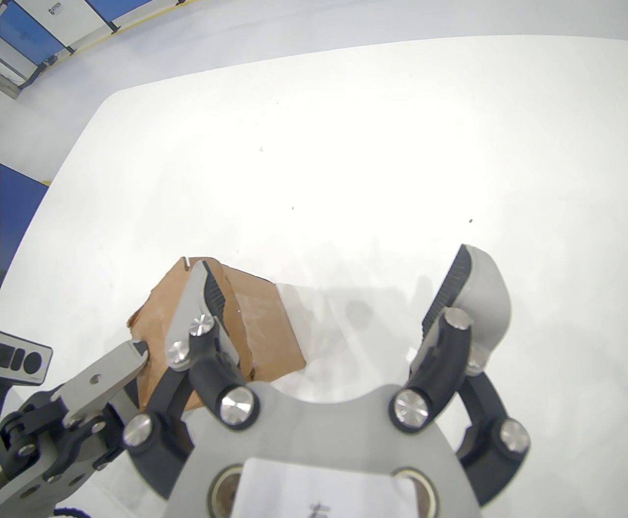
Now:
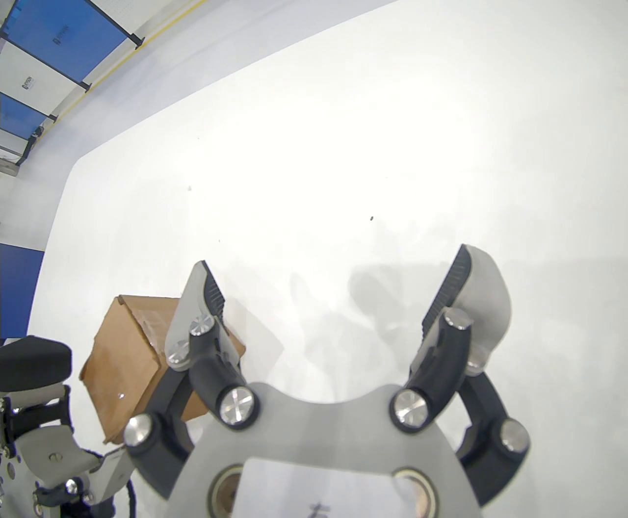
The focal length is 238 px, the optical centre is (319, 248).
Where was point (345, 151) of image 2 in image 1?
[451, 153]
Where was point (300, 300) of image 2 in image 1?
[386, 284]
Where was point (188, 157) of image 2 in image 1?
[263, 119]
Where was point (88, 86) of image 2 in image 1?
[116, 28]
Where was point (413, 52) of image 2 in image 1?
[527, 84]
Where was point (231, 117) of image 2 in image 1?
[321, 92]
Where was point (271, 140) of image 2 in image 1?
[367, 124]
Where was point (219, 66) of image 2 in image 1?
[260, 46]
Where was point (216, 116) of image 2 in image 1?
[302, 87]
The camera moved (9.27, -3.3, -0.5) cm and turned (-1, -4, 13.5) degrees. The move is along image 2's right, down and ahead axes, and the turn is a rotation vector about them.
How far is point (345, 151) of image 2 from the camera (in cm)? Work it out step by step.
Same point in image 1: (451, 153)
Lens distortion: small
With the camera's turn undone = (451, 153) rotated by (1, 4, -13.5) degrees = (447, 113)
Parallax in x = 447 - 345 = 102 px
Pixels from centre = 447 - 319 = 128 px
Depth = (focal length * move right - pixels from centre * move ahead) / parallax = (238 * 9.27 - 128 * (-0.5)) / 102 = (2206.26 - (-64)) / 102 = 2270.26 / 102 = 22.3 cm
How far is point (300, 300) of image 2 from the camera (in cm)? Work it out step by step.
Same point in image 1: (386, 284)
Lens distortion: small
With the camera's turn undone = (386, 284) rotated by (1, 4, -13.5) degrees = (410, 262)
Parallax in x = 410 - 300 = 110 px
Pixels from centre = 410 - 319 = 91 px
Depth = (focal length * move right - pixels from centre * move ahead) / parallax = (238 * 9.27 - 91 * (-0.5)) / 110 = (2206.26 - (-45.5)) / 110 = 2251.76 / 110 = 20.5 cm
